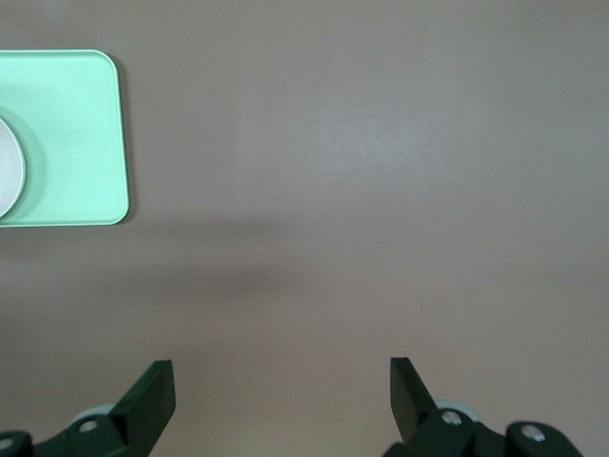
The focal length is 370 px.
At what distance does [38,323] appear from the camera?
623mm

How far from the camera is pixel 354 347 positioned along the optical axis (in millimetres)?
635

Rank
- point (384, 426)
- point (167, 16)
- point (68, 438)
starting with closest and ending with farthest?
1. point (68, 438)
2. point (167, 16)
3. point (384, 426)

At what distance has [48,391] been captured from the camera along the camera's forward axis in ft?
2.10

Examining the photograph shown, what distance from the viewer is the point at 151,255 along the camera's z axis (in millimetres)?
607

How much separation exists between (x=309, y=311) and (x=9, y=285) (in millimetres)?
506

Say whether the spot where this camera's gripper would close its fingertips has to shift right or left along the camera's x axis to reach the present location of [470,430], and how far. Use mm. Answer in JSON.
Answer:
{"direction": "right", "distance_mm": 55}

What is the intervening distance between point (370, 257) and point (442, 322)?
0.17 meters

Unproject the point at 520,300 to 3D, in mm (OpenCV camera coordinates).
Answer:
(366, 120, 625)

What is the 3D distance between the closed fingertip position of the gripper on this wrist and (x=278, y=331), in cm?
48.1

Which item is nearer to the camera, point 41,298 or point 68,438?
point 68,438

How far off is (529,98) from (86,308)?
0.80 meters

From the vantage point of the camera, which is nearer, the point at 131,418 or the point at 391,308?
the point at 131,418

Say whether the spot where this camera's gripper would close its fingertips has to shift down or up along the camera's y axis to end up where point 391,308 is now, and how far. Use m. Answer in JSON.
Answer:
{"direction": "down", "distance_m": 0.074}

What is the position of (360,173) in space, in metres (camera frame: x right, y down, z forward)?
(0.085, -0.090, 0.591)

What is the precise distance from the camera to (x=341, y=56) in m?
0.56

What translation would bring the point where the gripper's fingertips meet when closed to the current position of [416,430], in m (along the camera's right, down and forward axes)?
(0.044, 0.001, -0.053)

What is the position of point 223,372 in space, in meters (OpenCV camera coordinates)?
(-0.146, 0.249, 0.640)

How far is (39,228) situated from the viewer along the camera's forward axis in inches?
23.57

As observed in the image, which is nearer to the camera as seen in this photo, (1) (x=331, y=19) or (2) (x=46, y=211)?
(1) (x=331, y=19)

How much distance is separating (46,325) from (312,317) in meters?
0.46

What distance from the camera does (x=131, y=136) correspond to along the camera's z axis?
22.75 inches

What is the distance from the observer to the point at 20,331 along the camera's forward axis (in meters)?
0.62

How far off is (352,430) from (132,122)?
645mm

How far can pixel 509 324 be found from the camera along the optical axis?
631 mm

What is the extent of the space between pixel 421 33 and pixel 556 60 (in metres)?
0.22

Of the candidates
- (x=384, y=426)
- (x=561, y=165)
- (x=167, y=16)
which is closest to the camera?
(x=167, y=16)
